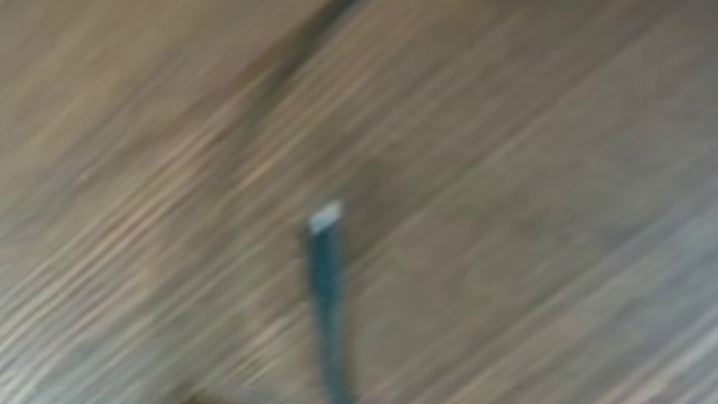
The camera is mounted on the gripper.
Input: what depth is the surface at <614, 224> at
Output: approx. 10.6 in
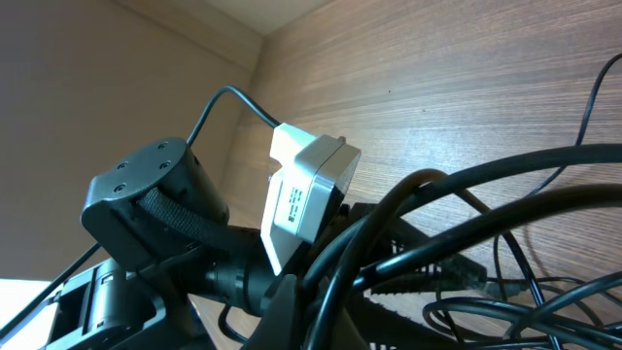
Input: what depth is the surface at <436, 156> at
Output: approx. 14.7 in
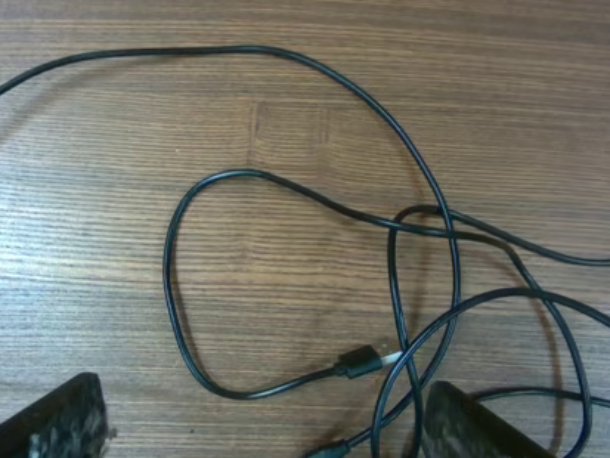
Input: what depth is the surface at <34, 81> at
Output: approx. 9.3 in
